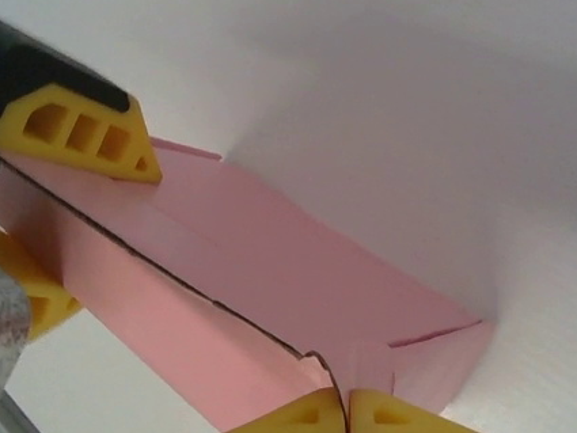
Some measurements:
Depth estimate for point [170, 293], please.

0.128 metres.

I want to know how far the small pink card box @ [247, 258] is from the camera.

0.153 metres.

I need to know if point [207, 287] is closer than 0.2 metres to the camera. True or false?

True.

Am I right that point [481, 285] is closer to the camera than point [353, 217], or not? True or false?

True.

Estimate how far from the lens point [349, 158] is.

0.235 metres.

